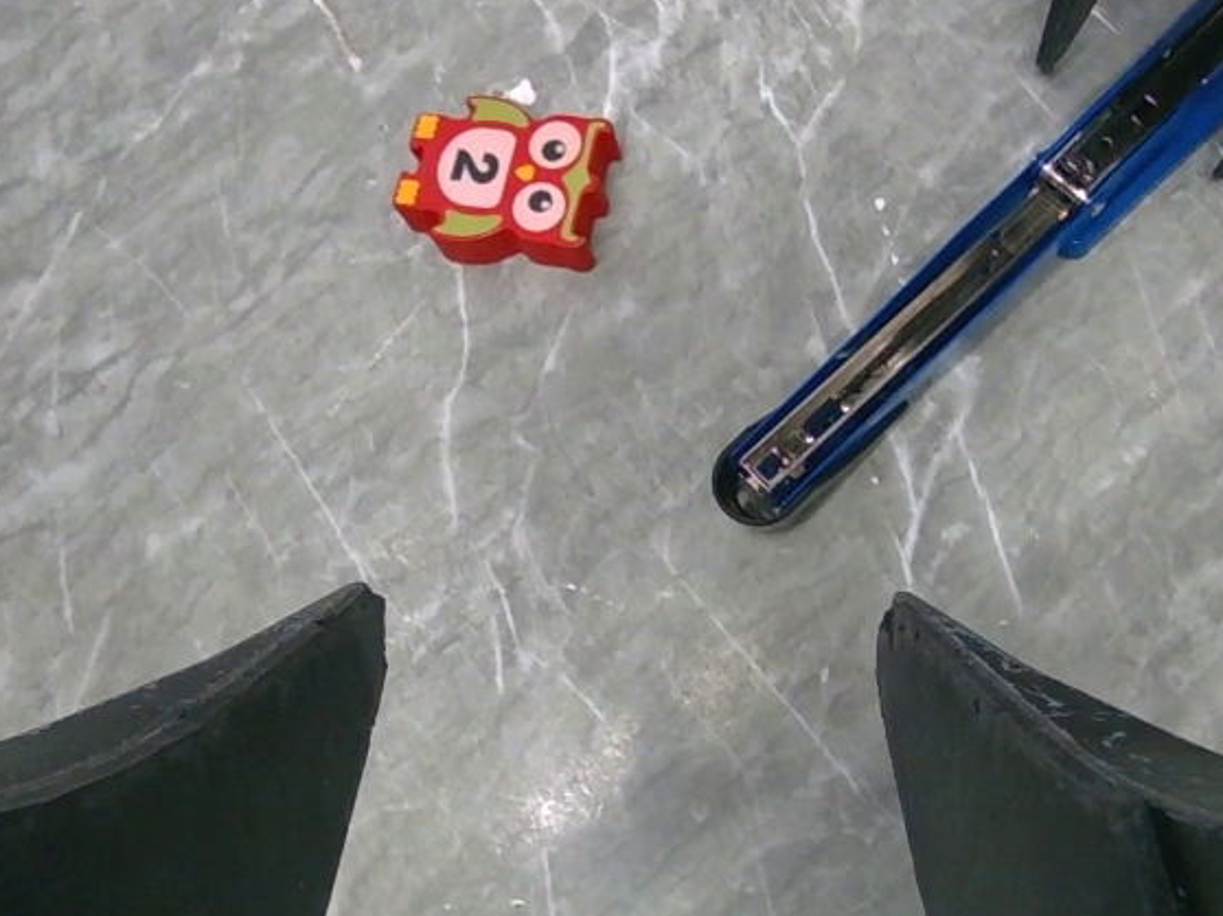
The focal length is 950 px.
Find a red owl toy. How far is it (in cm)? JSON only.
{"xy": [498, 196], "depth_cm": 31.6}
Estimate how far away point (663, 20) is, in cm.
34.4
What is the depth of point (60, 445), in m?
0.338
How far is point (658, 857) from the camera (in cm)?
28.4
